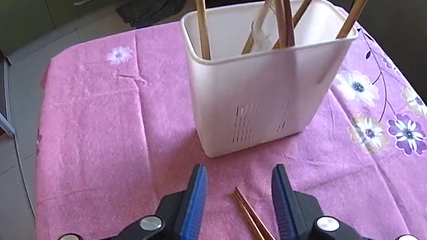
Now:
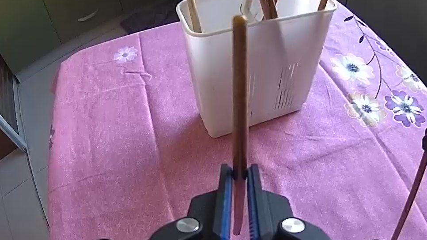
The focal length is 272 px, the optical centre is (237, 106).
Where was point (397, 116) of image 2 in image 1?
[399, 142]
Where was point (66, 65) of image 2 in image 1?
[56, 62]
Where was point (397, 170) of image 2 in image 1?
[395, 200]
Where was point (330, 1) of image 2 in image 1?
[353, 29]
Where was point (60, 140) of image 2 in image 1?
[48, 148]
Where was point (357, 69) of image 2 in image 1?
[362, 89]
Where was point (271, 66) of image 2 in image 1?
[280, 93]
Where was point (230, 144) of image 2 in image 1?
[227, 166]
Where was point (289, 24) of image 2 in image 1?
[306, 53]
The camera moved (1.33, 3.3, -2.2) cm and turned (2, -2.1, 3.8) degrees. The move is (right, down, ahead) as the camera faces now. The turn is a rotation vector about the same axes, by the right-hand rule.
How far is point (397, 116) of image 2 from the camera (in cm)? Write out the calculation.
In image 1: (399, 142)
Lens distortion: too large to triangulate
Depth: about 34.8 cm
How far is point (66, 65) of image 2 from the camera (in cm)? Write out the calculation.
In image 1: (56, 62)
Lens distortion: too large to triangulate
Depth: about 41.7 cm
